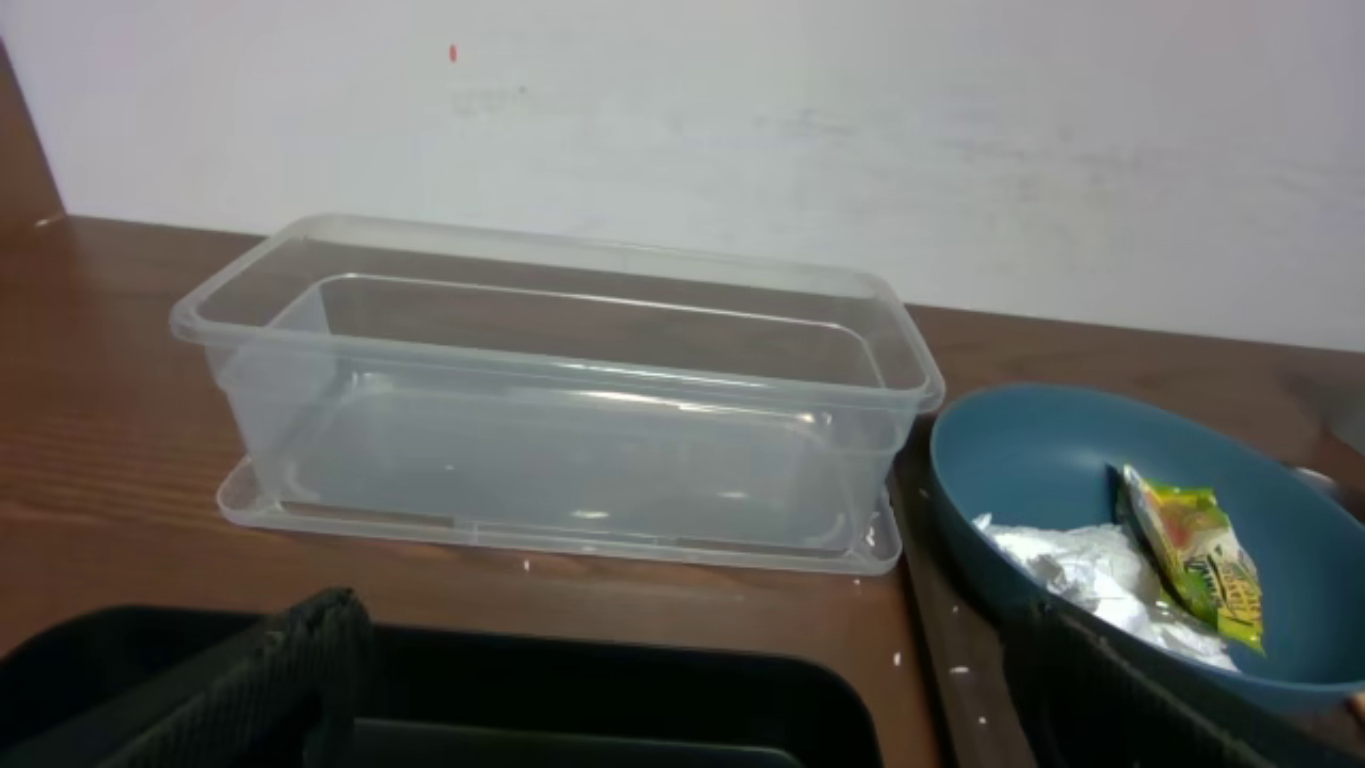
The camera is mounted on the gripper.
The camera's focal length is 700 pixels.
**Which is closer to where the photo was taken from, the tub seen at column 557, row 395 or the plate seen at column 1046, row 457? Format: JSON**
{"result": "tub"}

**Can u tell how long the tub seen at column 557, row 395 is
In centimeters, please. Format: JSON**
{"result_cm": 30.1}

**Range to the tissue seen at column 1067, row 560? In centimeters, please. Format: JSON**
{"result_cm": 30.5}

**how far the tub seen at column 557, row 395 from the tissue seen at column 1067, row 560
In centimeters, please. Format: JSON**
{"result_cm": 23.7}

